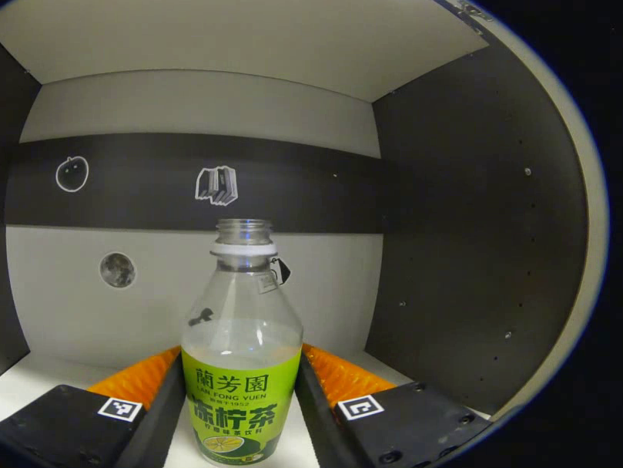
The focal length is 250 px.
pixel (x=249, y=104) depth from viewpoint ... 25.0 centimetres
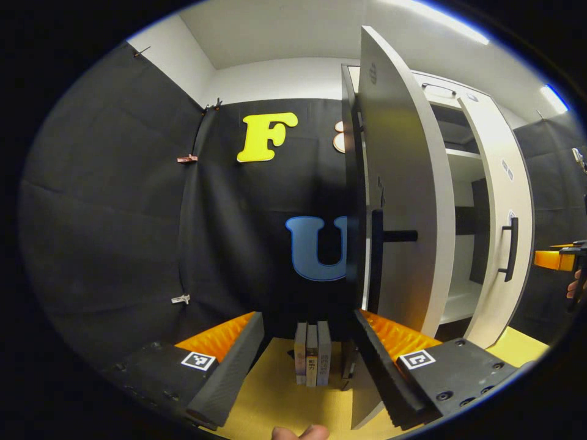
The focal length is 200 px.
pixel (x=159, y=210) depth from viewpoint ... 68.5 centimetres
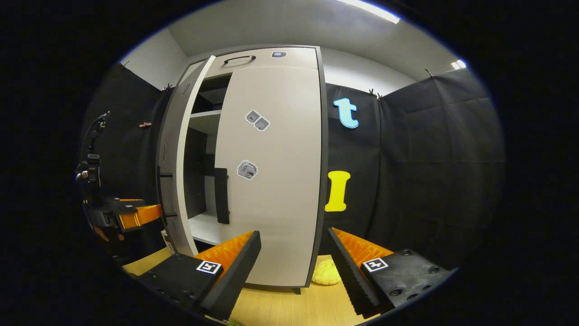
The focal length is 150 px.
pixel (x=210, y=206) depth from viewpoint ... 63.5 centimetres
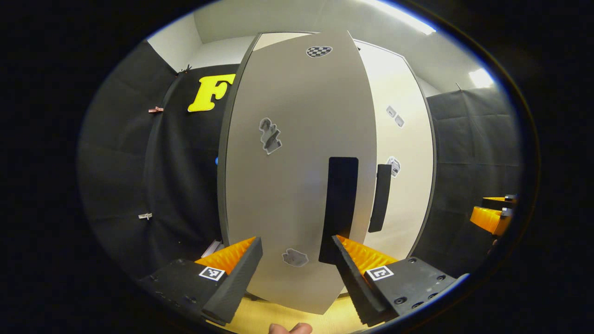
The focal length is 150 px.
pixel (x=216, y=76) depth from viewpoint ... 69.0 centimetres
